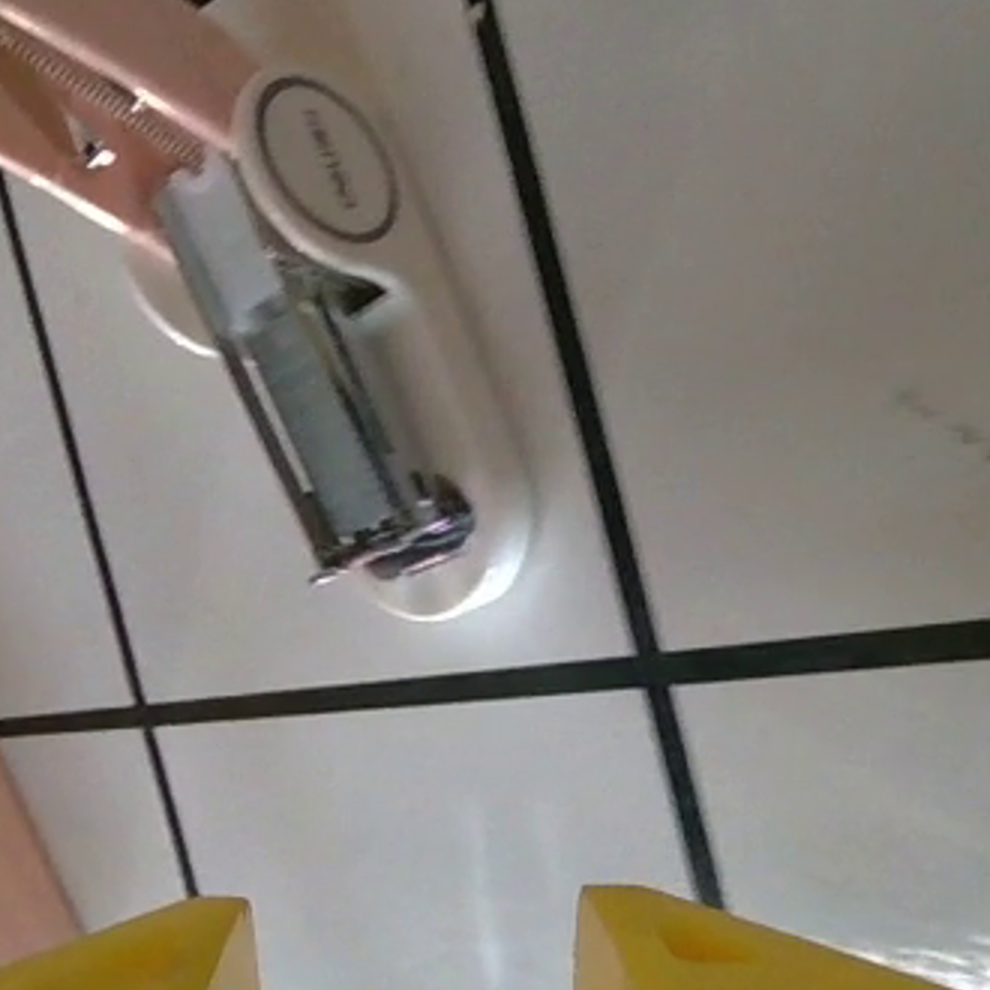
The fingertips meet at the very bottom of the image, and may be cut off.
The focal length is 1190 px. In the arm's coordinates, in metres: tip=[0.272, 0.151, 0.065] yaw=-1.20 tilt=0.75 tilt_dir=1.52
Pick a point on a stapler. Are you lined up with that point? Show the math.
Stapler: at (331, 385)
Where the gripper would land, going straight down: (724, 747)
Gap right in the image ~ -0.040 m
Gap up in the image ~ 0.041 m
Image right, in the arm's axes = (cos(yaw), sin(yaw)) = (cos(-1.20), sin(-1.20)) = (0.362, -0.932)
Image up, in the arm's axes = (-sin(yaw), cos(yaw)) = (0.932, 0.362)
Move = gap right * image right + gap up * image up = -0.040 * (0.362, -0.932) + 0.041 * (0.932, 0.362) = (0.024, 0.052) m
Goal = tip + move = (0.272, 0.151) + (0.024, 0.052) = (0.296, 0.203) m
Length of the move = sqrt(0.024**2 + 0.052**2) = 0.057 m
Lined up (within 0.02 m)? 0.057 >= 0.02, so no
